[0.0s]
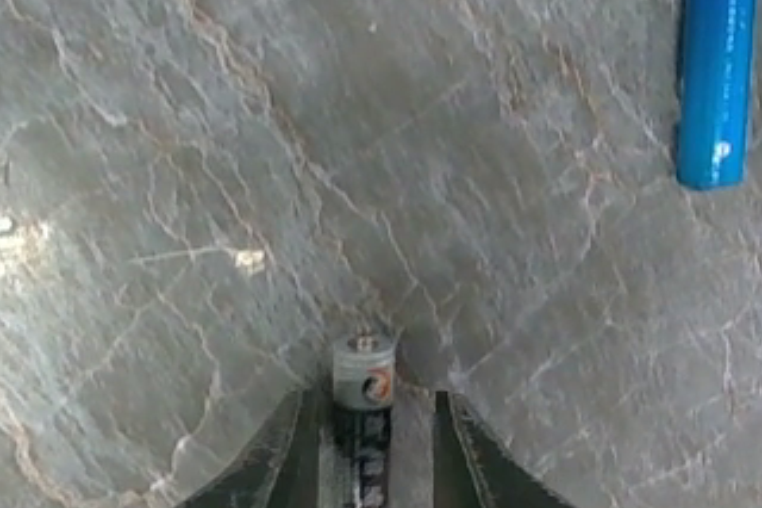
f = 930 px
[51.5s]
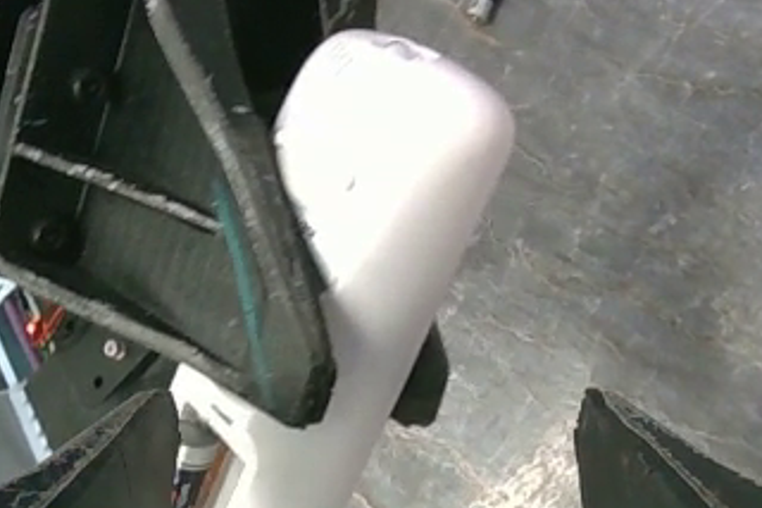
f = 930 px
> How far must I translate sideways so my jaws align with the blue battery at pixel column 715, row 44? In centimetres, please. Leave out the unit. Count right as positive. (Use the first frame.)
5.3
